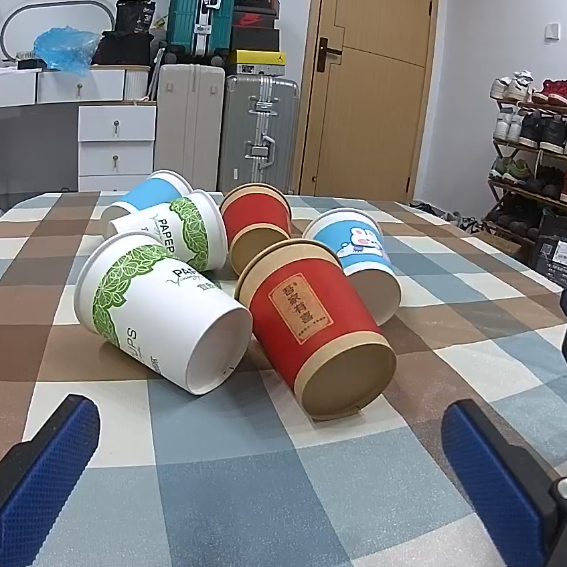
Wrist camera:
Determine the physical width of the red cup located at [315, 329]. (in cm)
6.6 cm.
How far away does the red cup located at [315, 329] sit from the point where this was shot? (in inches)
8.8 in.
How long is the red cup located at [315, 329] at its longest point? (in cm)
11.8 cm.
